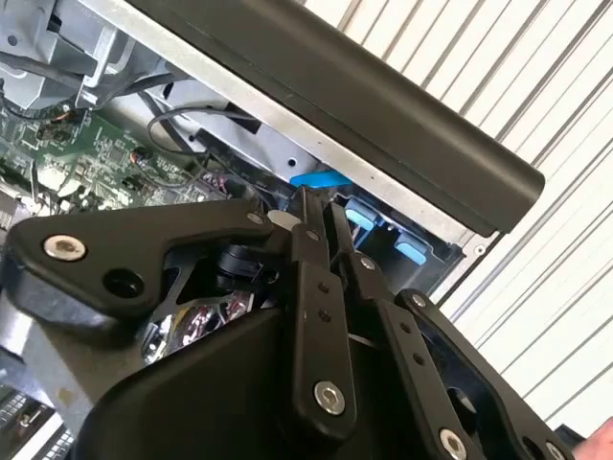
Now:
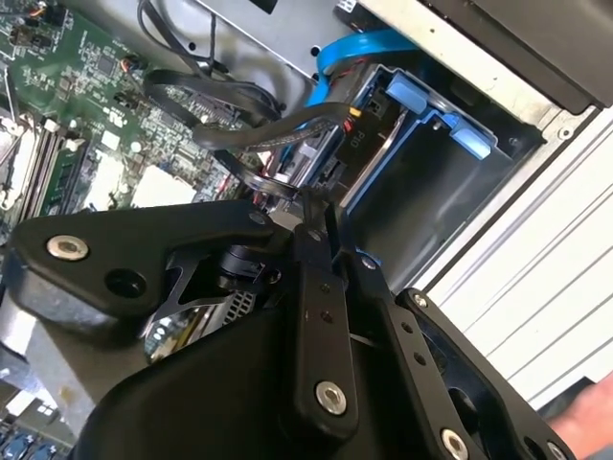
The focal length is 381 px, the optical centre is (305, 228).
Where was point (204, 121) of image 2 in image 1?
[200, 200]
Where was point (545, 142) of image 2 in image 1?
[465, 256]
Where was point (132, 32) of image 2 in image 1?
[140, 126]
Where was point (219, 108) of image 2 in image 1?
[214, 191]
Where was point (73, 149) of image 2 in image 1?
hidden
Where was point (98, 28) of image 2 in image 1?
[111, 125]
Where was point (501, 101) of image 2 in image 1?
[428, 227]
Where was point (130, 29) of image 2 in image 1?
[138, 124]
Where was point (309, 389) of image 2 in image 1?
on the gripper
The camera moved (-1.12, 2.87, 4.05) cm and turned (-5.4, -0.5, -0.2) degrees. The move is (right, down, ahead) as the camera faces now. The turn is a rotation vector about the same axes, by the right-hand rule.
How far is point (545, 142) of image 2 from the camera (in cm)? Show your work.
In image 1: (465, 256)
Lens distortion: small
Without the rotation = (465, 256) rotated by (5.4, 0.5, 0.2) degrees = (468, 221)
Parallax in y = 221 - 142 = 79 px
Pixels from centre = 221 - 228 = -7 px
Depth = (focal length · move down - pixels from centre · move ahead) / parallax = (381 · 2.87 - (-7) · 4.05) / 79 = (1093.47 - (-28.35)) / 79 = 1121.82 / 79 = 14.2 cm
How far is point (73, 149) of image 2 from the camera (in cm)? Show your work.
In image 1: hidden, so can't triangulate
Depth by eye ≈ 30.2 cm
